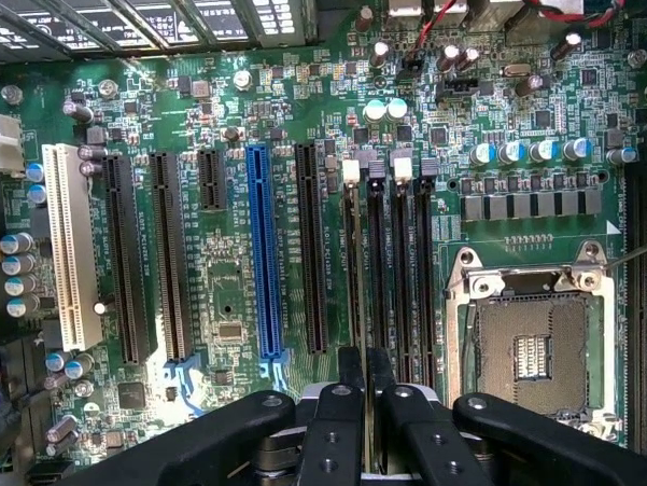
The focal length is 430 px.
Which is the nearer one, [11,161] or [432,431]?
[432,431]

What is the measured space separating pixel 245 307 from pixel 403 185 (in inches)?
3.46

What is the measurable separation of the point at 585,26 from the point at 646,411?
0.176 meters

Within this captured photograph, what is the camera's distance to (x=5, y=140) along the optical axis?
0.577 feet

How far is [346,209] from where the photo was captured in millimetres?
186

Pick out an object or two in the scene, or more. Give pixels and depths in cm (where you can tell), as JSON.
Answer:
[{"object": "processor socket", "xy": [533, 350], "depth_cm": 19.0}, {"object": "white latches", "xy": [351, 172], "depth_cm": 16.9}, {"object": "motherboard", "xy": [228, 291], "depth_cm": 19.2}, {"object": "ram", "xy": [360, 302]}]

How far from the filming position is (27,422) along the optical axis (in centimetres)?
17.9

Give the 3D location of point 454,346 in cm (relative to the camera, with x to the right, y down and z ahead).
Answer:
(5.9, 4.7, 19.0)

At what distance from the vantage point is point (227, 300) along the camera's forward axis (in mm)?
192

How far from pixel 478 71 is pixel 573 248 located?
89 mm

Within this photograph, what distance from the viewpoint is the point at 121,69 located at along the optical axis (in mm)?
184

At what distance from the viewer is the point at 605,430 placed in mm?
191

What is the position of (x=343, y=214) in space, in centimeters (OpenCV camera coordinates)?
(0.9, -1.2, 18.6)

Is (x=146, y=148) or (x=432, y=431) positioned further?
(x=146, y=148)

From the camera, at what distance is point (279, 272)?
0.190 meters

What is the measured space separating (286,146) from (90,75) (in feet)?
0.298

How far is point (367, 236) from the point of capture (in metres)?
0.187
